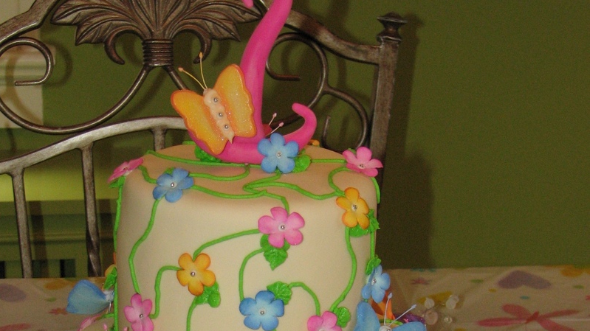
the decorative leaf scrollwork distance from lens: 1354 millimeters
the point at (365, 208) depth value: 970 millimeters
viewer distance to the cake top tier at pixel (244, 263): 935 millimeters
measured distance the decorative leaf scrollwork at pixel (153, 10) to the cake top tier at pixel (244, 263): 487 millimeters
